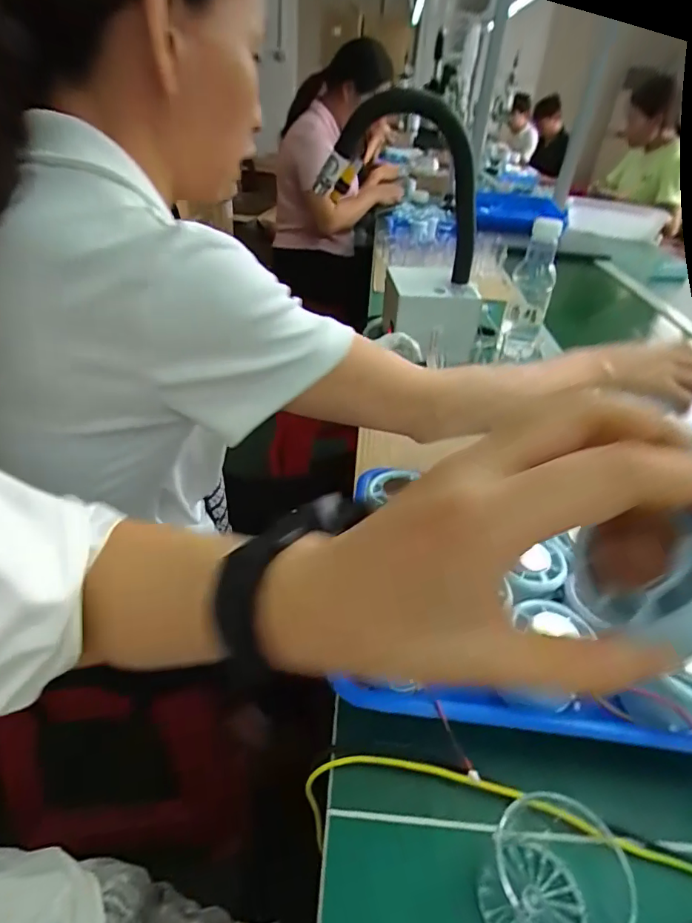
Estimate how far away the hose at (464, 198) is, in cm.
69.2
